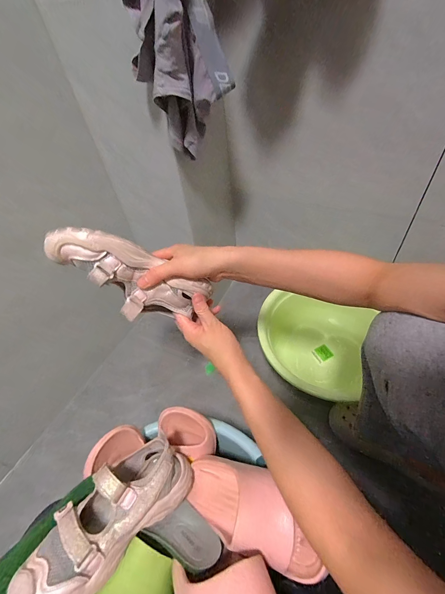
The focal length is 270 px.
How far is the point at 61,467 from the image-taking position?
672 mm

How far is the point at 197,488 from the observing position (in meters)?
0.464

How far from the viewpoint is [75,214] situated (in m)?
0.614

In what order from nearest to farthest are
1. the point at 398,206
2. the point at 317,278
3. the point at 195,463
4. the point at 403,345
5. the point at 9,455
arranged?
1. the point at 403,345
2. the point at 317,278
3. the point at 195,463
4. the point at 398,206
5. the point at 9,455

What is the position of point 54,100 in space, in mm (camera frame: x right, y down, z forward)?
(-322, -385, 527)

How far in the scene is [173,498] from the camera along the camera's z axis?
1.392 feet

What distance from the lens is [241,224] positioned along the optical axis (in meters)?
0.821

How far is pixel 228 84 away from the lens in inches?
16.14

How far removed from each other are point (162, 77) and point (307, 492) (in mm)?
569

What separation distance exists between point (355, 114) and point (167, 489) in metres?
0.739

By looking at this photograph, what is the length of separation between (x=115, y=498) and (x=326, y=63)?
80.9cm

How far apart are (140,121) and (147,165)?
3.56 inches

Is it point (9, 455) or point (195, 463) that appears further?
point (9, 455)

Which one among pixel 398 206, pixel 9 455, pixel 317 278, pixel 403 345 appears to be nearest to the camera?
pixel 403 345

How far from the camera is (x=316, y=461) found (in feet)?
1.037

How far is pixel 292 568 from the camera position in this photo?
1.201ft

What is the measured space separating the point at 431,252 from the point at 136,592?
0.817 metres

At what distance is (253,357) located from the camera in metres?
0.780

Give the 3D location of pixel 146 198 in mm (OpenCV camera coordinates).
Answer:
(-178, -242, 657)

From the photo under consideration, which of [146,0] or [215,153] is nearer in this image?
[146,0]

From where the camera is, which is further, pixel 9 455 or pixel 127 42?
pixel 9 455

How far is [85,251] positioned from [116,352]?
56.6cm

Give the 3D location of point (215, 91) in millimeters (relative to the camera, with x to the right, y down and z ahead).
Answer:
(-10, -332, 417)
